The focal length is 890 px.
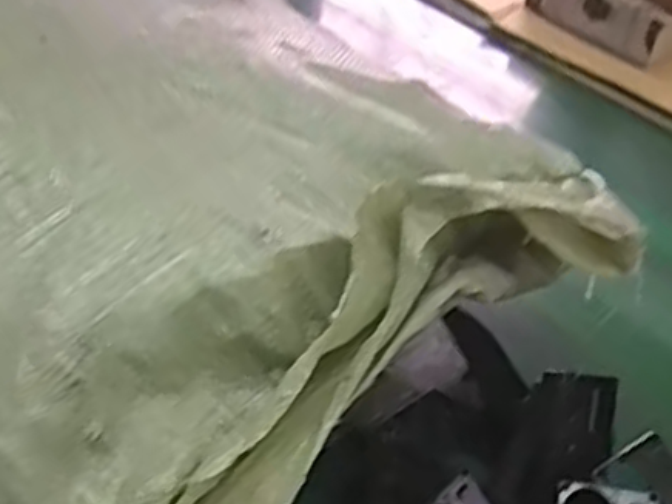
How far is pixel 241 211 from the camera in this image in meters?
0.508

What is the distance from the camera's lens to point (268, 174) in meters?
0.538

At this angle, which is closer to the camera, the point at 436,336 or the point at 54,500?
the point at 54,500

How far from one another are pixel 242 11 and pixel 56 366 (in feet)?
1.081

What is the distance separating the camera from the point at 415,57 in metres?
1.182

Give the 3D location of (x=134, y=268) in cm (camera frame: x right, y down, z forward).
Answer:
(-10.9, 0.9, 47.3)

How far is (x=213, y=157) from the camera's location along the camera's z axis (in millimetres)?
538

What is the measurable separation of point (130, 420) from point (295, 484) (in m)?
0.105

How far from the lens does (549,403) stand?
560 millimetres

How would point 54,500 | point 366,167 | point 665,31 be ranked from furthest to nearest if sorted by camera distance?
point 665,31 → point 366,167 → point 54,500

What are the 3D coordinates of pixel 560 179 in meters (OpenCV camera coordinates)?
(0.142, -0.045, 0.591)

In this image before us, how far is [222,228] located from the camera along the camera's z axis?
49.5 cm

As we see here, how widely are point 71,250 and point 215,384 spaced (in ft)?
0.354

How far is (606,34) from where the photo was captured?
1131 mm

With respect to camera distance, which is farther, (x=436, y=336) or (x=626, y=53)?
(x=626, y=53)

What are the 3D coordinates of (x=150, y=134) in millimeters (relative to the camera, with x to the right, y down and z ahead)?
(-113, -70, 535)

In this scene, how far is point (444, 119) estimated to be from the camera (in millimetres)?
604

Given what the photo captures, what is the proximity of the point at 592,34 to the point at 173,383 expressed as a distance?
84.6 cm

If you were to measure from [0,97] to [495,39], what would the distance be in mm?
785

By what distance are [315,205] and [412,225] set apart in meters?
0.069

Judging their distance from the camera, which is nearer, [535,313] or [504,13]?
[535,313]

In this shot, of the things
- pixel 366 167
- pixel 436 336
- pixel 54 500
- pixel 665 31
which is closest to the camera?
pixel 54 500

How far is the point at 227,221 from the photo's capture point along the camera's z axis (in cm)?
49.9
